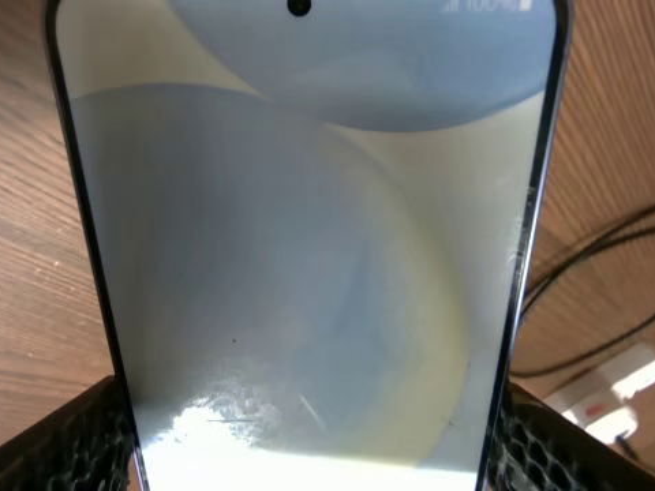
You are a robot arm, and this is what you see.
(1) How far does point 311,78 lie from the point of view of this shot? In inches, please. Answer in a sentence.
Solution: The distance between the camera and point 311,78 comes out to 2.5 inches.
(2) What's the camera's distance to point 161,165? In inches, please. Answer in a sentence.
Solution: Relative to the camera, point 161,165 sits at a depth of 2.7 inches.
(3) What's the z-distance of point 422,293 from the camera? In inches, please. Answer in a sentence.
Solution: Measured from the camera, point 422,293 is 3.0 inches away.
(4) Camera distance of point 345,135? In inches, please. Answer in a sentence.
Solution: Point 345,135 sits 2.6 inches from the camera.
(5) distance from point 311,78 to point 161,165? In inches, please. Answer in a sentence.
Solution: The direct distance between point 311,78 and point 161,165 works out to 1.1 inches.
